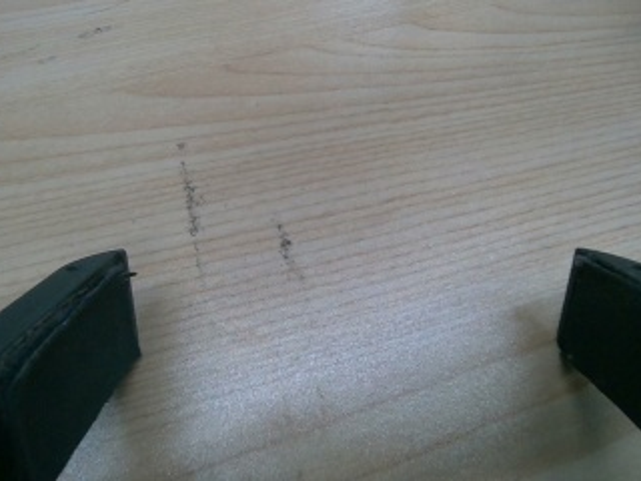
How far apart are pixel (411,255) and pixel (389,271) in real space, point to point?
0.007 meters
Which is the more faraway one, pixel (389,271) or pixel (133,323)?
pixel (389,271)
If I drew a straight line from pixel (367,133) to pixel (359,163), how long would it be?
0.011 meters
how about pixel (245,139), is it farther than 0.06 meters from the camera
yes
What's the distance from my viewpoint to pixel (367,133)?
0.125 meters
I'd like the distance from the camera to pixel (285,117).
0.127 meters
